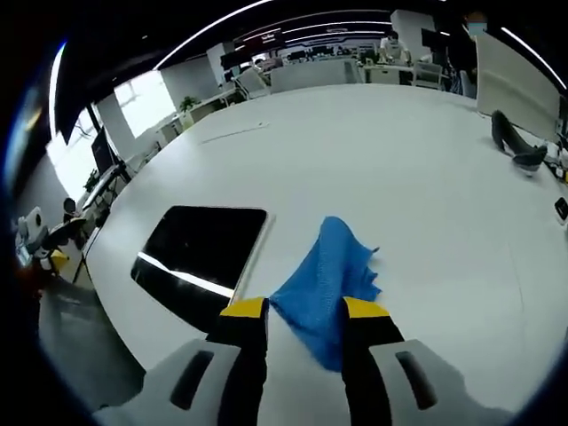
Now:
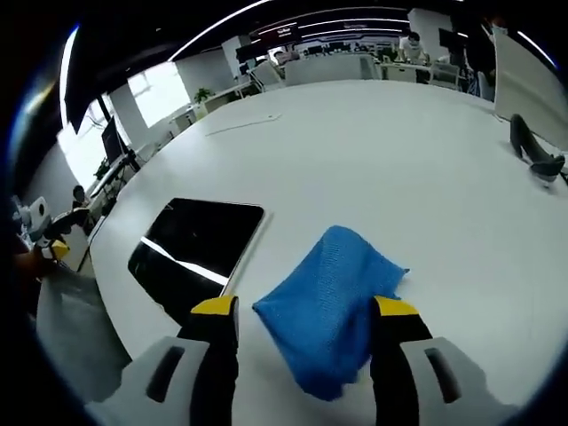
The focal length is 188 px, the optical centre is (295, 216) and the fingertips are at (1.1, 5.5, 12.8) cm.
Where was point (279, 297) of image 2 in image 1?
[291, 289]
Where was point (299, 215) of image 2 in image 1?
[299, 215]
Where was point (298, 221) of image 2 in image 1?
[299, 220]
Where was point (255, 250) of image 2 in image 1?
[261, 250]
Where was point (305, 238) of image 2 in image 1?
[307, 235]
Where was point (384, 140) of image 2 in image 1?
[371, 143]
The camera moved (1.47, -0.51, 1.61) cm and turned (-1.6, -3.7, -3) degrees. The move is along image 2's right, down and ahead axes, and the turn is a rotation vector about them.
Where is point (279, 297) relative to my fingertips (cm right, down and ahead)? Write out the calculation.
Same point in image 1: (291, 289)
Lens distortion: small
With the camera's turn undone = (291, 289) rotated by (1.6, 3.7, 3) degrees = (299, 283)
Parallax in x = 299 - 279 = 20 px
Pixels from centre = 299 - 295 = 4 px
Depth = (focal length * move right - pixels from centre * move ahead) / parallax = (188 * 1.47 - 4 * 1.61) / 20 = (276.36 - 6.44) / 20 = 269.92 / 20 = 13.5 cm
Right of the camera ≈ -1.2 cm
Down from the camera ≈ 6.3 cm
Offset = (right, down, depth) - fingertips = (-1.2, 6.3, 13.5) - (1.1, 5.5, 12.8) = (-2.3, 0.8, 0.7) cm
Between the fingers? maybe
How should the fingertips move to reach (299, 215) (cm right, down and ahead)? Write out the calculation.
Same point in image 1: (299, 215)
Lens distortion: small
With the camera's turn undone = (299, 215) rotated by (1.6, 3.7, 3) degrees = (311, 210)
Parallax in x = 311 - 299 = 12 px
Pixels from centre = 311 - 295 = 16 px
Depth = (focal length * move right - pixels from centre * move ahead) / parallax = (188 * 1.47 - 16 * 1.61) / 12 = (276.36 - 25.76) / 12 = 250.6 / 12 = 20.9 cm
Right of the camera = (x - centre x) * depth / focal length = (299 - 295) * 20.9 / 188 = 0.4 cm
Down from the camera = (y - centre y) * depth / focal length = (215 - 216) * 20.9 / 188 = -0.1 cm
Offset = (right, down, depth) - fingertips = (0.4, -0.1, 20.9) - (1.1, 5.5, 12.8) = (-0.7, -5.6, 8.1) cm
Between the fingers? no
